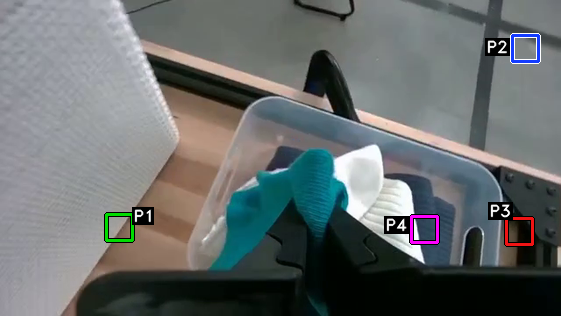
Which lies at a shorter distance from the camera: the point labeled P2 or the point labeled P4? the point labeled P4
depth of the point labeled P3 10.6 inches
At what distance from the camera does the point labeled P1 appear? 9.7 inches
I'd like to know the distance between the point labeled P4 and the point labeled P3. 4.9 inches
